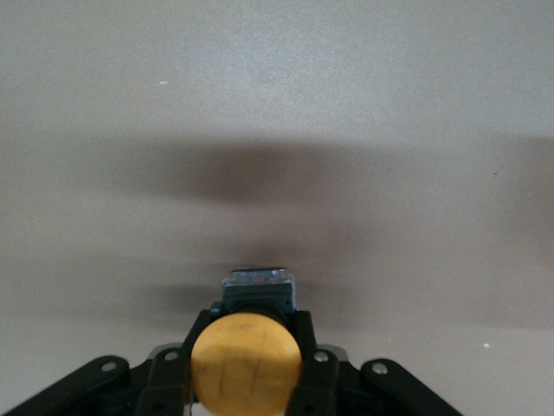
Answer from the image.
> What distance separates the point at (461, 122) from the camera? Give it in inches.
6.7 inches.
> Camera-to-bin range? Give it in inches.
No bin in this image.
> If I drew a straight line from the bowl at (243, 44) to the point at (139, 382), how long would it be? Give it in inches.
Can't see any bowl.
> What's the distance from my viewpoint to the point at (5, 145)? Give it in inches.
6.7 inches.
